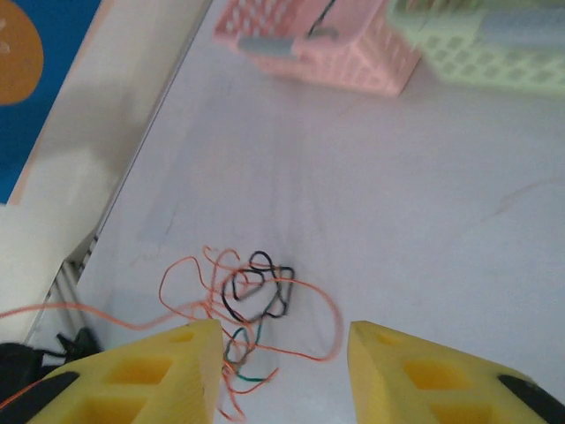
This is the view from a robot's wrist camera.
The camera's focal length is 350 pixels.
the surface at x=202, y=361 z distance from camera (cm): 7.4
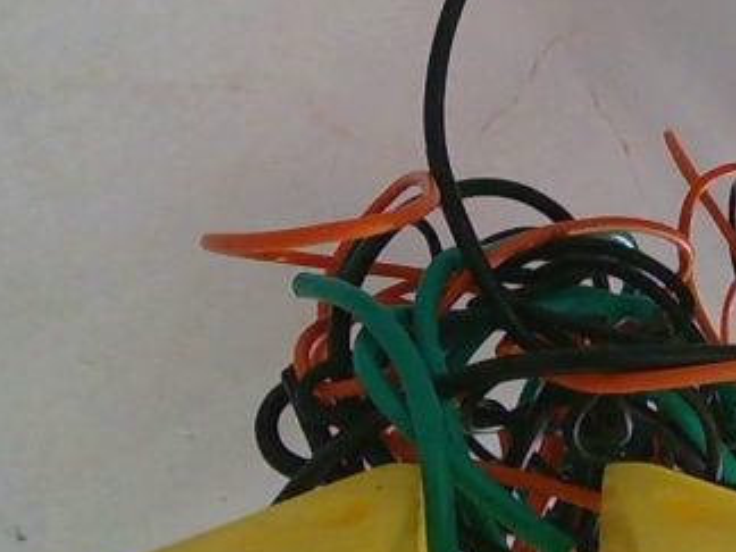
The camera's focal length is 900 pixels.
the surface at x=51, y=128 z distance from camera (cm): 18.6
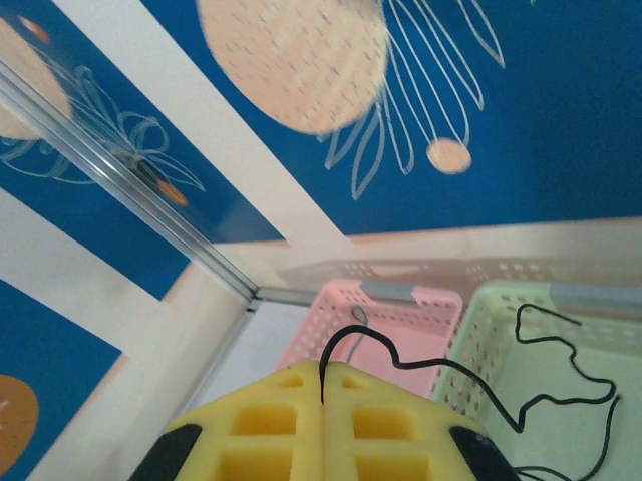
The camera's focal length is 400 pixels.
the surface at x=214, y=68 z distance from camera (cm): 37.1
